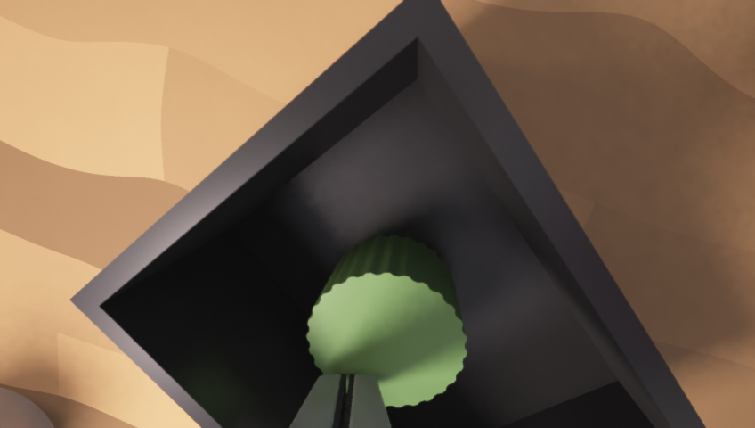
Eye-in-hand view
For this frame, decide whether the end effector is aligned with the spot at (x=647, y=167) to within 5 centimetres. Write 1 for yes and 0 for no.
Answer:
0
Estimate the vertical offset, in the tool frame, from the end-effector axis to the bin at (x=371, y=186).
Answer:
Just 6.1 centimetres up.
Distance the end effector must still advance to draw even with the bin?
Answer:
That'd be 2.4 centimetres.
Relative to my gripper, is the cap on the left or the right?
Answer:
The answer is right.
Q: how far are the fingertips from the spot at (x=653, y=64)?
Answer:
About 13.7 centimetres from the spot at (x=653, y=64).
